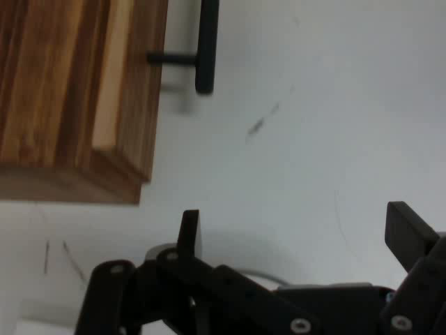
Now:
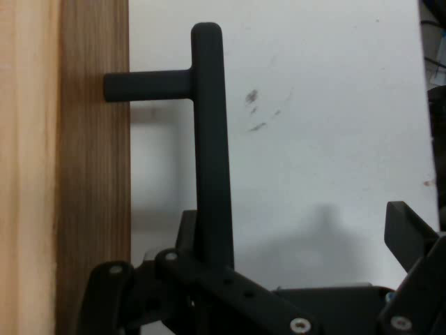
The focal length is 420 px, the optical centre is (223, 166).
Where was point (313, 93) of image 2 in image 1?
out of view
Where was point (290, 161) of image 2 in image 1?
[427, 16]
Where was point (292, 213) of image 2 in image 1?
[427, 44]
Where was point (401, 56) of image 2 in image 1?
out of view
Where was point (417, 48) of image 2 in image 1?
out of view
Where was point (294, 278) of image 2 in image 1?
[428, 77]
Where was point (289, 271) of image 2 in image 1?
[425, 74]
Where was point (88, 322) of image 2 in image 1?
on the gripper
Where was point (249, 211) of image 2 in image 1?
[401, 41]
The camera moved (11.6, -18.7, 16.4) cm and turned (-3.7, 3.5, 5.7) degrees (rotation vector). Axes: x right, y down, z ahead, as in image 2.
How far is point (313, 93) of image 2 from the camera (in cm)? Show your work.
In image 1: out of view, so can't triangulate
Depth by eye ≈ 25.8 cm
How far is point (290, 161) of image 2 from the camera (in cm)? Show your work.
In image 1: (427, 16)
Lens distortion: small
Corrected for the turn = (427, 16) rotated by (3.7, -3.5, -5.7) degrees = (384, -29)
Parallax in y = -29 - 161 = -190 px
Pixels from centre = -29 - 166 = -195 px
Depth = (focal length * move down - pixels from centre * move ahead) / parallax = (420 * (-18.7) - (-195) * 16.4) / (-190) = (-7854 - (-3198)) / (-190) = -4656 / (-190) = 24.5 cm
